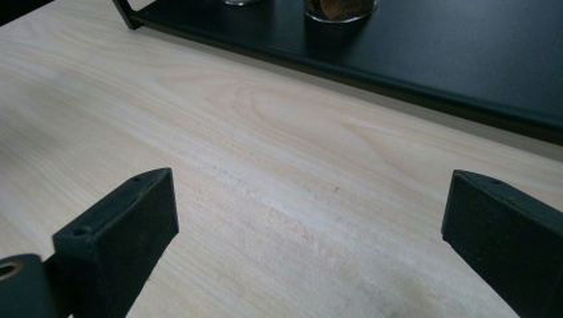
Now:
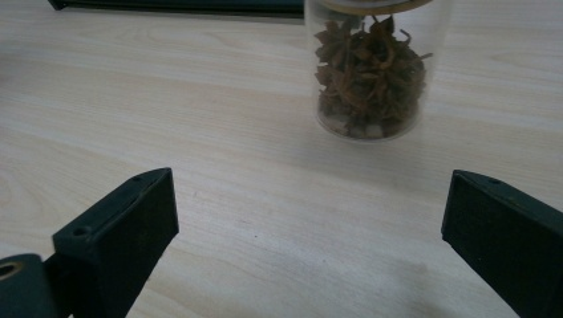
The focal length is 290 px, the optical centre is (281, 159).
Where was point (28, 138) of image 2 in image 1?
hidden
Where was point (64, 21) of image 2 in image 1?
[138, 51]
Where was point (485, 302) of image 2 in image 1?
out of view
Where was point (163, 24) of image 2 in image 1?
[274, 88]
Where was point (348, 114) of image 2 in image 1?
out of view
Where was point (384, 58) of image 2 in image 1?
out of view
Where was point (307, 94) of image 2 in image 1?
out of view
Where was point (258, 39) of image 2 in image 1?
[442, 164]
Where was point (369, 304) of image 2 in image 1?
out of view
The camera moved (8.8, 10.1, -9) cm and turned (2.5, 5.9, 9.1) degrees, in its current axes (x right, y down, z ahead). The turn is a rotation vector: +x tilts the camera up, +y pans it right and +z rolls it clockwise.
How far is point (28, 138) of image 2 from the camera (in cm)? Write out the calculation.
Same point in image 1: hidden, so can't triangulate
Depth by eye ≈ 20.9 cm
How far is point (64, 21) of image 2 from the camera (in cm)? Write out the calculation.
Same point in image 1: (138, 51)
Lens distortion: small
Without the rotation = (138, 51) rotated by (-2.5, -5.9, -9.1) degrees = (86, 86)
Parallax in y = 86 − 21 = 65 px
Pixels from centre = 86 − 159 = -73 px
Depth = (focal length × move down − pixels from centre × move ahead) ÷ parallax = (290 × 10.1 − (-73) × (-9)) ÷ 65 = (2929 − 657) ÷ 65 = 2272 ÷ 65 = 35.0 cm
